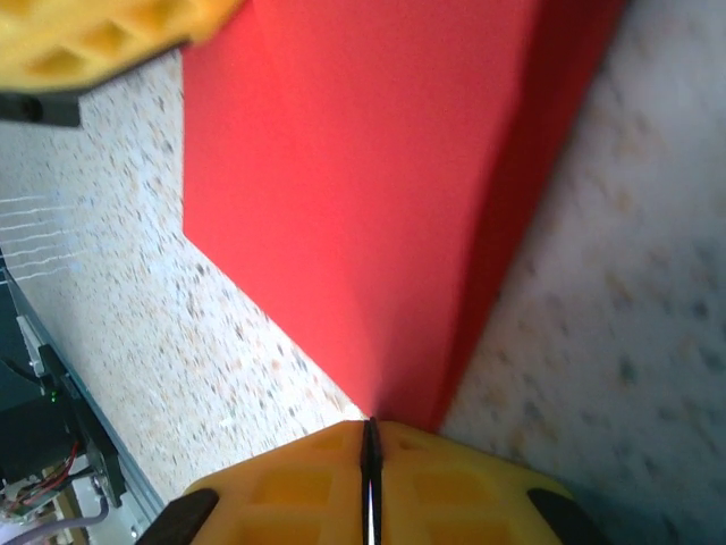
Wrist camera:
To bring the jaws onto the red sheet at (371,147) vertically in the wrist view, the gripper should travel 0.060 m up.
